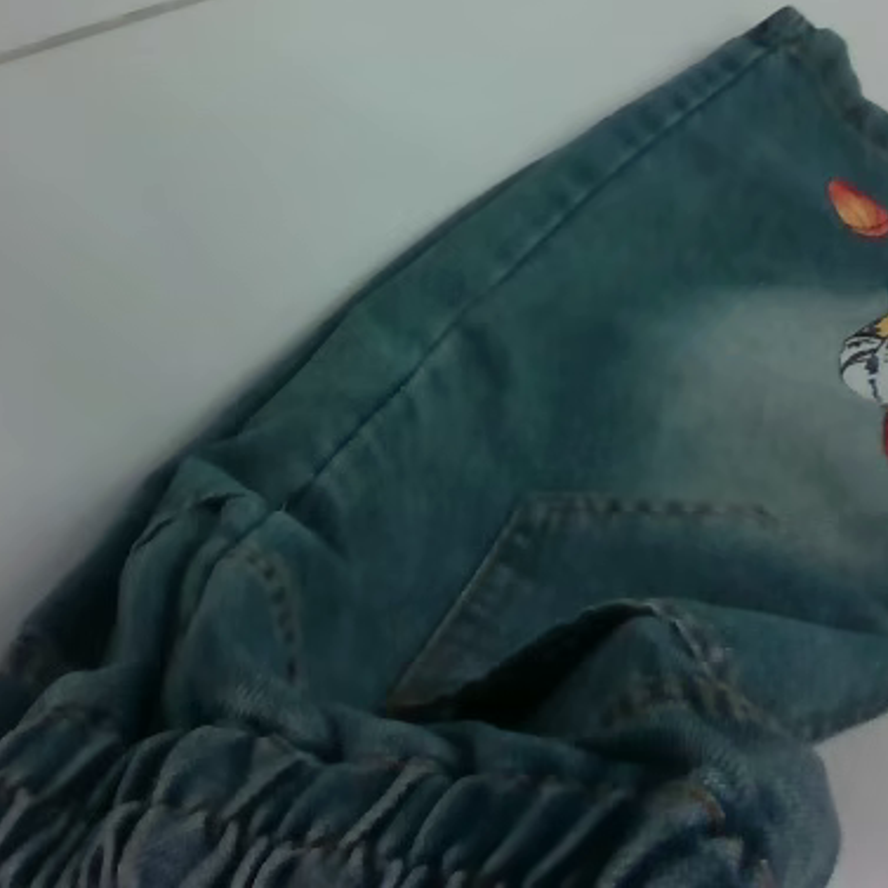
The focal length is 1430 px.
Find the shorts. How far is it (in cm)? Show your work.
Position in the image: (618, 538)
Edges: (248, 389), (830, 738)
Apparent size = √((830 - 248)² + (738 - 389)²) = 679 px
Real size ≈ 17.6 cm
Depth = focal length · real size / apparent size = 1430 · 17.6 / 679 = 37.1 cm
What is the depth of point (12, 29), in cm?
45.1
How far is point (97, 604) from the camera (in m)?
0.334
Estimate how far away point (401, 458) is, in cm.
37.8
